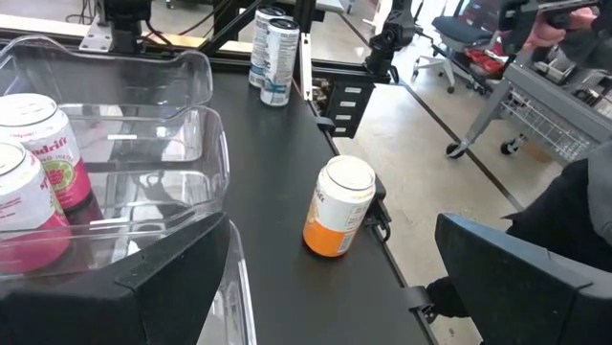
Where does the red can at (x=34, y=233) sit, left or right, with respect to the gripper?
I'm going with left.
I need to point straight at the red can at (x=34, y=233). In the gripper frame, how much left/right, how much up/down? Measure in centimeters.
Move the gripper 24.8 cm left and 8.2 cm down.
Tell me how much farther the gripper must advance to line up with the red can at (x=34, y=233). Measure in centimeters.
It's 13.5 cm.
